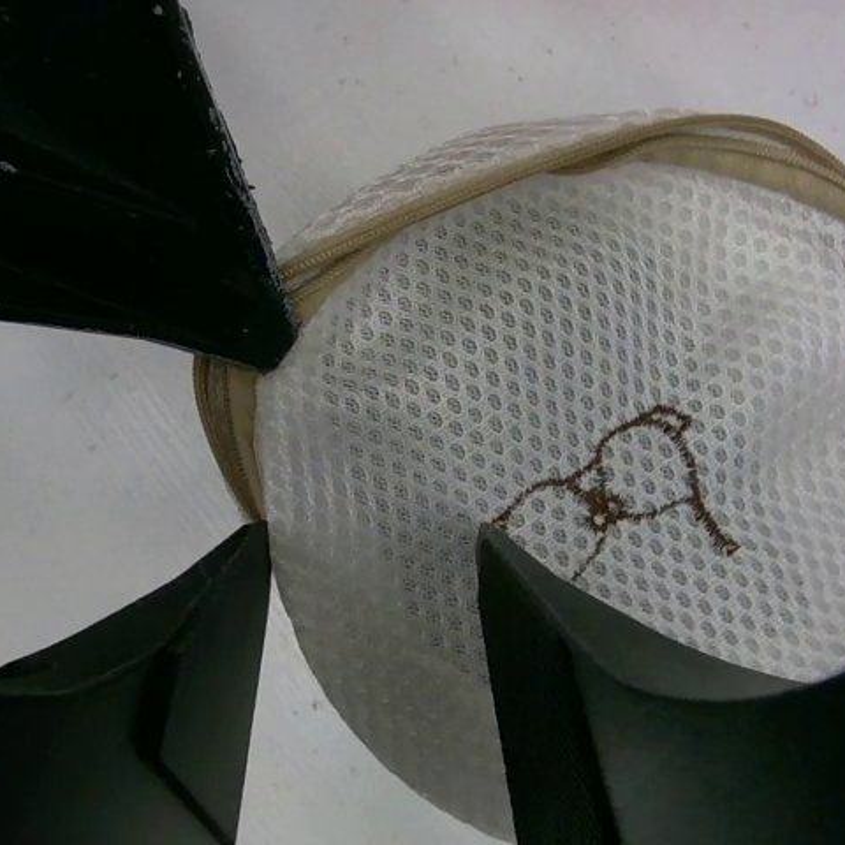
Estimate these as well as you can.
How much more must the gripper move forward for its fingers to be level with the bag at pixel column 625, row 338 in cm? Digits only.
3.6
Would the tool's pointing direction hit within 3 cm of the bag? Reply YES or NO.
NO.
